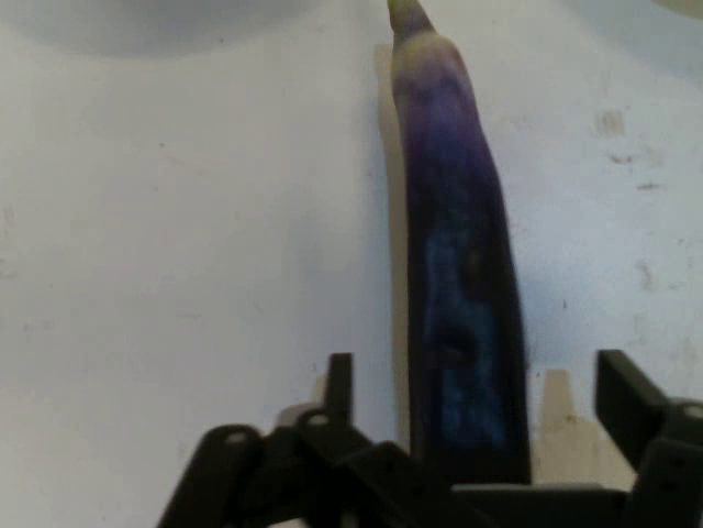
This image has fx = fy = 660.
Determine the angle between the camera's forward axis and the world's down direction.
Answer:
10 deg
